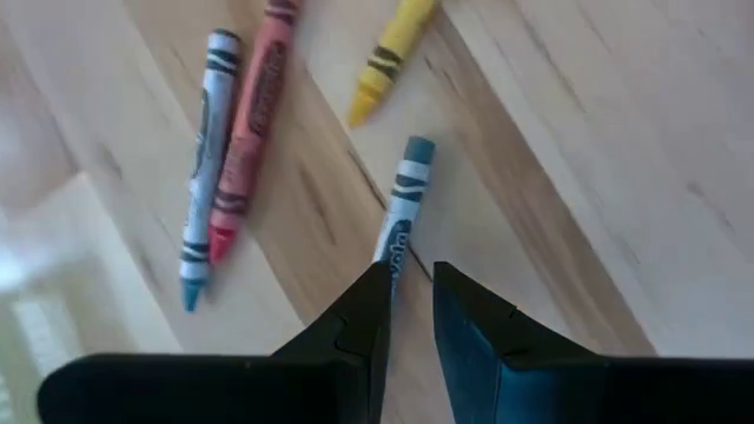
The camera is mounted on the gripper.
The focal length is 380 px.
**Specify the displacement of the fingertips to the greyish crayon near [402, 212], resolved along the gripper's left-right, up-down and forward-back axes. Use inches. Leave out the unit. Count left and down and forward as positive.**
(0.1, -0.7, 0.3)

